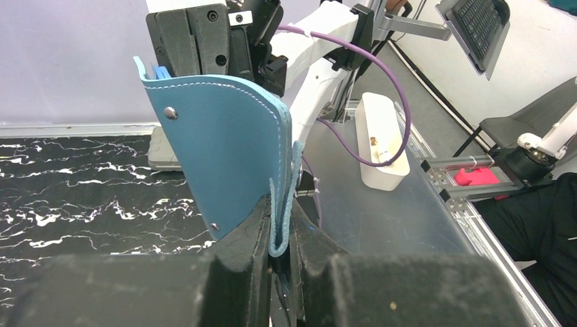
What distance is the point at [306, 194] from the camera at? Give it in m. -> 0.744 m, roughly.
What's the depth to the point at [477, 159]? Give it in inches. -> Around 36.3 in.
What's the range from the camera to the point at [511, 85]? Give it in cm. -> 209.8 cm from the camera.
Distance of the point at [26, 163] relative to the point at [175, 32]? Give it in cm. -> Approximately 68.1 cm.
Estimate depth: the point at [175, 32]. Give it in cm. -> About 21.0 cm from the camera.
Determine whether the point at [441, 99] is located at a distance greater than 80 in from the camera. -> yes
